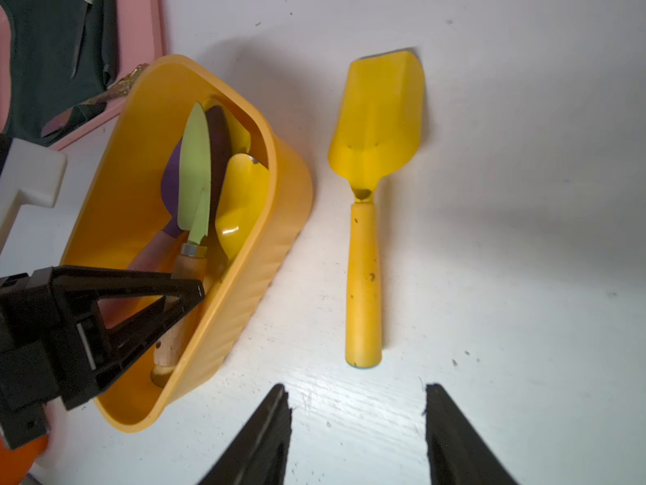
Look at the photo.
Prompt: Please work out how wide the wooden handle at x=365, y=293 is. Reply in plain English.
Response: My estimate is 21 mm.

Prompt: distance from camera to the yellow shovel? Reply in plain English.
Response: Somewhere near 170 mm.

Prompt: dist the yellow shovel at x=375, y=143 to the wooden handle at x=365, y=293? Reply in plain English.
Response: Roughly 88 mm in a straight line.

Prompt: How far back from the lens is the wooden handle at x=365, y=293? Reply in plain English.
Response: The wooden handle at x=365, y=293 sits about 172 mm away.

